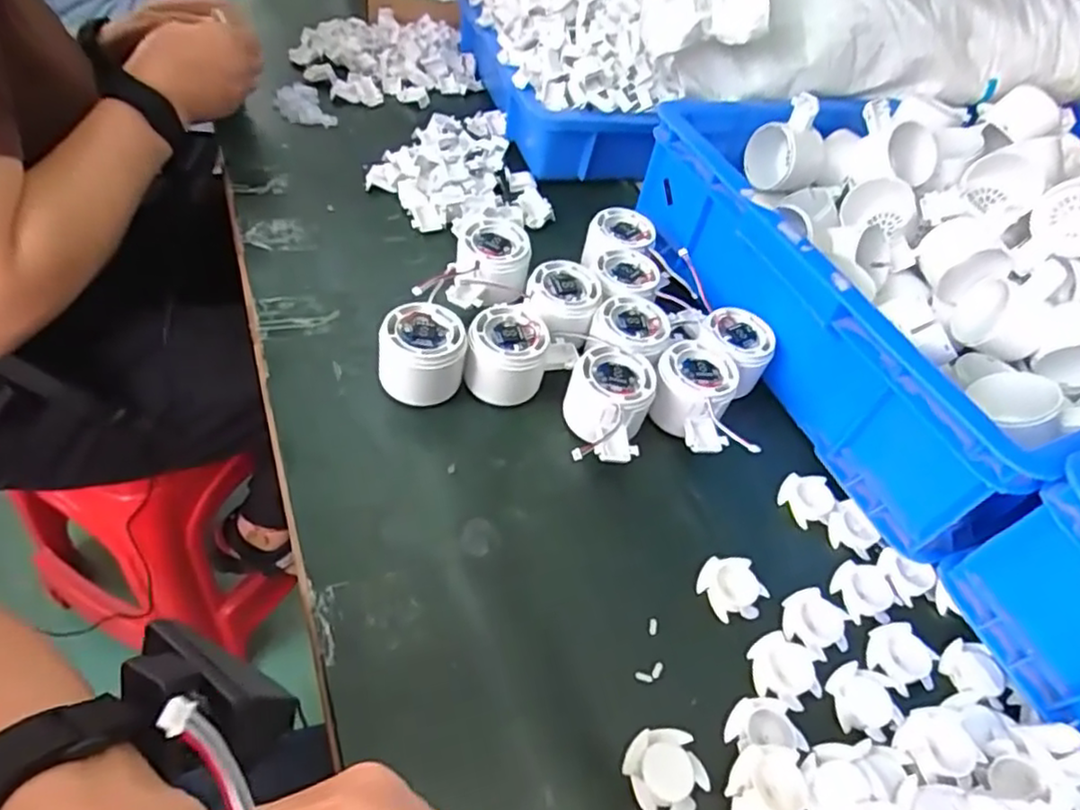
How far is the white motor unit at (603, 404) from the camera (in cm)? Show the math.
Edge pixels: (609, 346), (609, 462)
Actual size ≈ 8.2 cm
Size in the image = 462 − 346 = 116 px
Focal length ≈ 670 px
Distance from the camera = focal length × actual size ÷ size in the image = 670 × 8.2 ÷ 116 = 47.4 cm
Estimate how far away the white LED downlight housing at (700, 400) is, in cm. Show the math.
Edge pixels: (693, 340), (693, 451)
Actual size ≈ 8.1 cm
Size in the image = 451 − 340 = 111 px
Distance from the camera = focal length × actual size ÷ size in the image = 670 × 8.1 ÷ 111 = 48.9 cm
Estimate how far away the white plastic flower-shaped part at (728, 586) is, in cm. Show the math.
Edge pixels: (695, 591), (768, 592)
Actual size ≈ 4.6 cm
Size in the image = √((768 − 695)² + (592 − 591)²) = 73 px
Distance from the camera = focal length × actual size ÷ size in the image = 670 × 4.6 ÷ 73 = 42.2 cm
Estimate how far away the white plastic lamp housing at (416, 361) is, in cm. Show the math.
Edge pixels: (422, 301), (422, 407)
Actual size ≈ 7.4 cm
Size in the image = 407 − 301 = 106 px
Distance from the camera = focal length × actual size ÷ size in the image = 670 × 7.4 ÷ 106 = 46.8 cm
